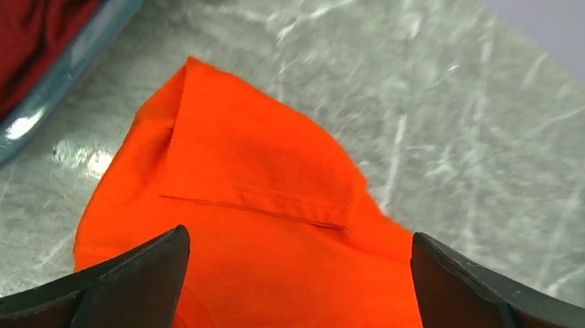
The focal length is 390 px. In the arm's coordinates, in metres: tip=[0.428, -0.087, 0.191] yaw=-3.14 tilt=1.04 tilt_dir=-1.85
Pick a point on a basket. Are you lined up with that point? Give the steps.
Basket: at (79, 58)
Going straight down, the gripper lands at: (214, 233)
Error right in the image ≈ -0.090 m
Error up in the image ≈ 0.092 m
Image right, in the arm's axes = (cos(yaw), sin(yaw)) = (cos(-3.14), sin(-3.14)) = (-1.000, -0.002)
Image up, in the arm's axes = (-sin(yaw), cos(yaw)) = (0.002, -1.000)
Move = error right × image right + error up × image up = -0.090 × (-1.000, -0.002) + 0.092 × (0.002, -1.000) = (0.090, -0.092) m
New position = tip + move = (0.428, -0.087) + (0.090, -0.092) = (0.518, -0.179) m
Distance to move = √(0.090² + (-0.092)²) = 0.129 m
Lined up (within 0.02 m)? 0.129 ≥ 0.02, so no
